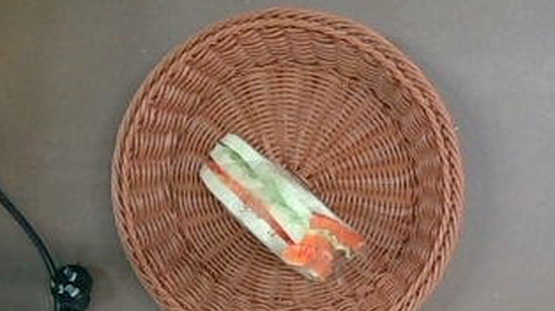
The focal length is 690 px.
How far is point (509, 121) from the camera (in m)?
0.606
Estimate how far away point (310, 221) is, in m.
0.514
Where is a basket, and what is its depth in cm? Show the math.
Pixel: (402, 108)
Opposite edges: (112, 185), (463, 185)
Apparent size = 463 − 112 = 351 px
Actual size ≈ 29.5 cm
Distance = focal length × actual size ÷ apparent size = 690 × 29.5 ÷ 351 = 58.0 cm
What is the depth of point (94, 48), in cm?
60.8
